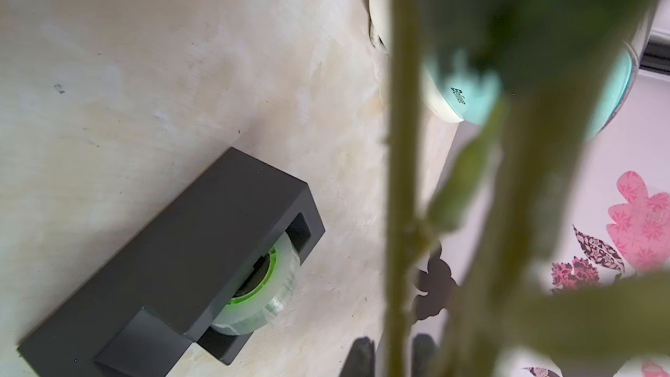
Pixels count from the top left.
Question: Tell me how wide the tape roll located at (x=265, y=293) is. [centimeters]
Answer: 2.1

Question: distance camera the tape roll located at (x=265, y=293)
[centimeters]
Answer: 15.9

